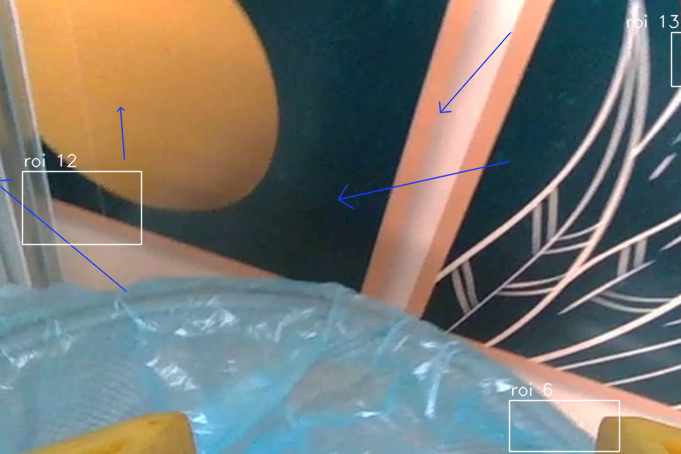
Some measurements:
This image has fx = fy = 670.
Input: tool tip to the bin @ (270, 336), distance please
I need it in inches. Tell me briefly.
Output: Approximately 5.4 in.
